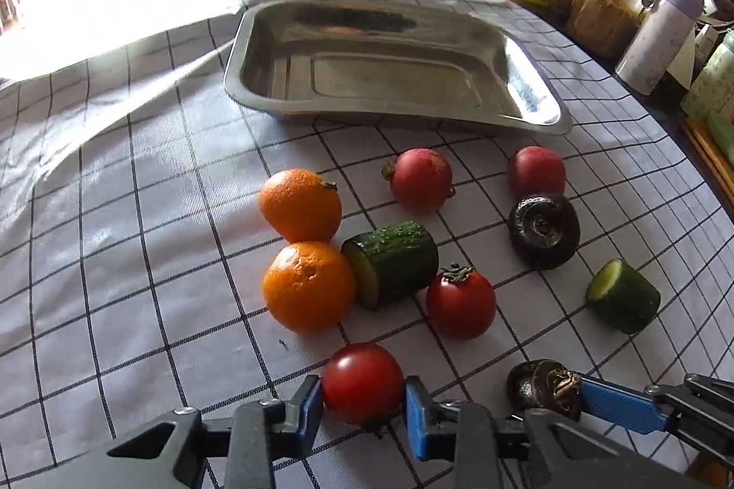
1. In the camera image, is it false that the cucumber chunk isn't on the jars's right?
no
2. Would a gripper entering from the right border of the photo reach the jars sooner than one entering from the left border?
yes
